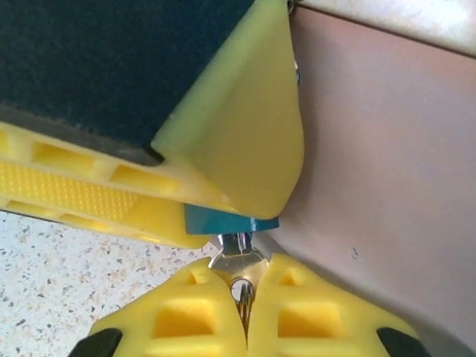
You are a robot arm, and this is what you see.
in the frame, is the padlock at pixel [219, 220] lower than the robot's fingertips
No.
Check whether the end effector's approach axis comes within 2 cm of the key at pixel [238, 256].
Yes.
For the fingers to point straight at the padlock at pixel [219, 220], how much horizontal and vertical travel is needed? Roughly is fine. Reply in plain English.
Correction is 1 cm to the left and 2 cm up.
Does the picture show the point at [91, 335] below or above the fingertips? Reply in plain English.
In the picture, the point at [91, 335] is below the fingertips.
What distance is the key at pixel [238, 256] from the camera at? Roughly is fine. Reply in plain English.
9 cm.
